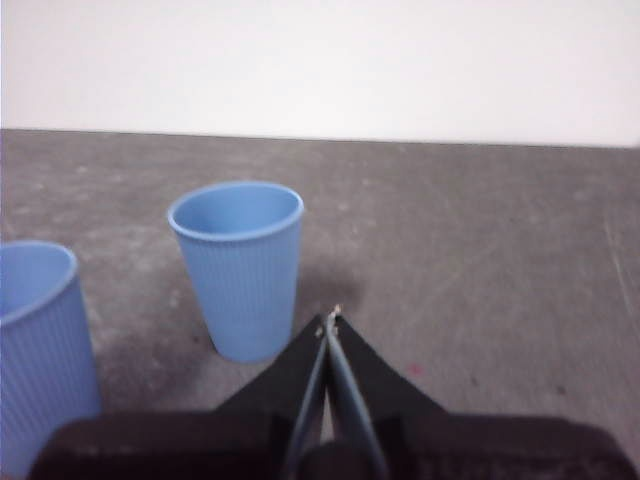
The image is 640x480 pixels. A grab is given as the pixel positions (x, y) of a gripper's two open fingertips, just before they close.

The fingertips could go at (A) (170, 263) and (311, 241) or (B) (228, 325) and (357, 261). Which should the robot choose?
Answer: A

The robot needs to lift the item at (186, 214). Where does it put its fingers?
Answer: [[171, 257], [309, 237]]

